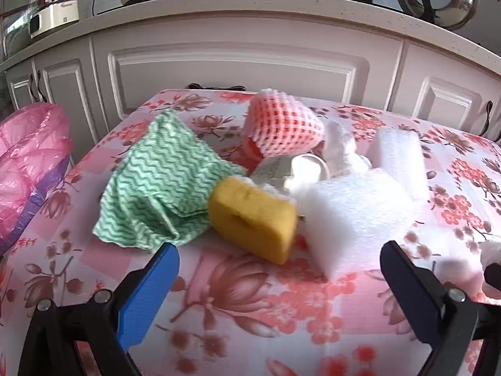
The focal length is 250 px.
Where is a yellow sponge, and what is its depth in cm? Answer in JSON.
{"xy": [255, 220], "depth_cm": 15.3}
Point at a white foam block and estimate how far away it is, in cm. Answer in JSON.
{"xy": [354, 213], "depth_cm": 14.6}
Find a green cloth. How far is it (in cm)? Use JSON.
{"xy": [154, 200], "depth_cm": 16.5}
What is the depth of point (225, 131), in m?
0.34
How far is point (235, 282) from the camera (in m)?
0.17
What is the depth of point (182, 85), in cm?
49.6
